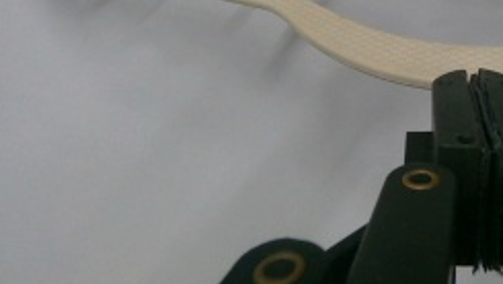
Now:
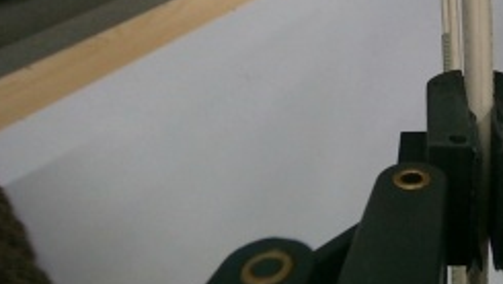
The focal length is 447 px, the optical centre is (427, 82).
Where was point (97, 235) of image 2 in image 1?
out of view
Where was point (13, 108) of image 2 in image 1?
out of view
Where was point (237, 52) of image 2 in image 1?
out of view
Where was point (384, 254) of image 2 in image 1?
on the gripper
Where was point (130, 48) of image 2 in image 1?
out of view
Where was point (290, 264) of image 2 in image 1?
on the gripper
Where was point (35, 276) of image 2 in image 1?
out of view
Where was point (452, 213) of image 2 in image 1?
on the gripper
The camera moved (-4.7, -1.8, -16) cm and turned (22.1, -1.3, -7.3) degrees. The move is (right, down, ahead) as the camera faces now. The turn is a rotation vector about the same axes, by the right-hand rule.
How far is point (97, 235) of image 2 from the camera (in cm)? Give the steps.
Match in image 1: out of view, so can't triangulate
Estimated depth ≈ 30.1 cm
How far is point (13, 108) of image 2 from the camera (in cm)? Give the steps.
Match in image 1: out of view, so can't triangulate
Estimated depth ≈ 39.7 cm
